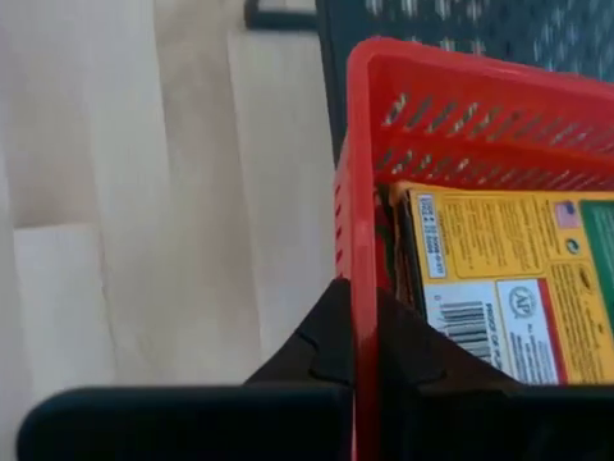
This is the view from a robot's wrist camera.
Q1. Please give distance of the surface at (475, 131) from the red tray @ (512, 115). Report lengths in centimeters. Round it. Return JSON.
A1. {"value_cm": 1}

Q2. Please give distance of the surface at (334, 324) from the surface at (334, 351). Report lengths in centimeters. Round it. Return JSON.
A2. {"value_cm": 1}

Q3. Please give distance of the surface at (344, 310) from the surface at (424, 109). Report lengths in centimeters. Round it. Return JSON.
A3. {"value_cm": 7}

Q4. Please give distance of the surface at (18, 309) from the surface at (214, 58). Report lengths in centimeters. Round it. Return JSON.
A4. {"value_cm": 20}

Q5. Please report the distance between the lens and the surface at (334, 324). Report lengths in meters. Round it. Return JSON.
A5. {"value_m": 0.08}

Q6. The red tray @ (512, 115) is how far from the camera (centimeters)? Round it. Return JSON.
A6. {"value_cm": 12}

